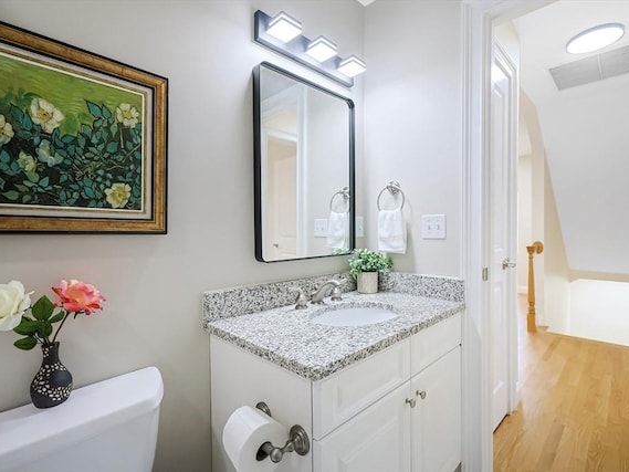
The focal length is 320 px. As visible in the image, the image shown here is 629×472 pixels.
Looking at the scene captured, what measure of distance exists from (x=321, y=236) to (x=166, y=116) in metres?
0.88

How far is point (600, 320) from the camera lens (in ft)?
14.1

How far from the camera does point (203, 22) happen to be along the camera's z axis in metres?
1.19

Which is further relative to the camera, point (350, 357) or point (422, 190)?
point (422, 190)

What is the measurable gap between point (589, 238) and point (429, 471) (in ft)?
11.9

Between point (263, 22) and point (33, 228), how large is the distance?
115 cm

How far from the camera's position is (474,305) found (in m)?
1.46

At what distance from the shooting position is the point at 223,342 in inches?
43.8

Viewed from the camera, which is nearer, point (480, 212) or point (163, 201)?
point (163, 201)

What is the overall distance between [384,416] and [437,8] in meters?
1.84

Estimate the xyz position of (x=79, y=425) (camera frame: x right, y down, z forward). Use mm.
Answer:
(-552, 443, 740)

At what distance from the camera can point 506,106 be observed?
205cm

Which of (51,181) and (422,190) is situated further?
(422,190)

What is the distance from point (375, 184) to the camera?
1827mm

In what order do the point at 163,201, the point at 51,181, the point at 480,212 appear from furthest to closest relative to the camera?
the point at 480,212
the point at 163,201
the point at 51,181

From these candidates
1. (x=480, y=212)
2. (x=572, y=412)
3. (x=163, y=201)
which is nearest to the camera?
(x=163, y=201)

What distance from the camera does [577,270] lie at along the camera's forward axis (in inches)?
152

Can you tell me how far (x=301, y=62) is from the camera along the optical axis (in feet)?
4.96

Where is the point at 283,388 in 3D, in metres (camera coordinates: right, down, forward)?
(-0.09, 0.43, 0.88)

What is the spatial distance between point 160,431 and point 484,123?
1.80 meters

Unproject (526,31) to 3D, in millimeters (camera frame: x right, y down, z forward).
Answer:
(1402, -1350, 2088)

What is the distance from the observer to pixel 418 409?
1.16m

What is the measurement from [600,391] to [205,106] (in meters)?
3.12
